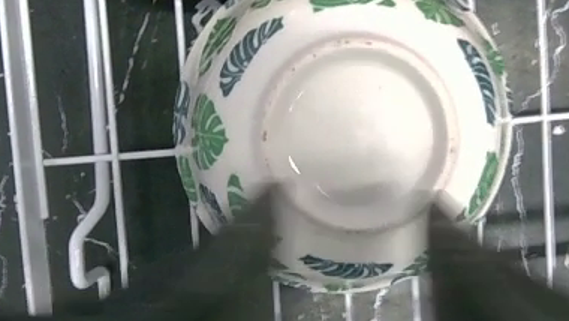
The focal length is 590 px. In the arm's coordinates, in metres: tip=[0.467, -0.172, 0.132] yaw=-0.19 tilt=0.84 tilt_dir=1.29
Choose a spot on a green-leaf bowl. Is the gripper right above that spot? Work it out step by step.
Green-leaf bowl: at (352, 113)
Going straight down, the gripper lands at: (349, 198)
Error right in the picture ≈ -0.001 m
Error up in the picture ≈ 0.022 m
Picture right, in the arm's axes = (cos(yaw), sin(yaw)) = (cos(-0.19), sin(-0.19)) = (0.982, -0.189)
Picture up, in the arm's axes = (-sin(yaw), cos(yaw)) = (0.189, 0.982)
Move = error right × picture right + error up × picture up = -0.001 × (0.982, -0.189) + 0.022 × (0.189, 0.982) = (0.003, 0.022) m
Goal = tip + move = (0.467, -0.172) + (0.003, 0.022) = (0.470, -0.150) m
Distance to move = √(0.003² + 0.022²) = 0.022 m
Lined up (within 0.02 m)? 0.022 ≥ 0.02, so no
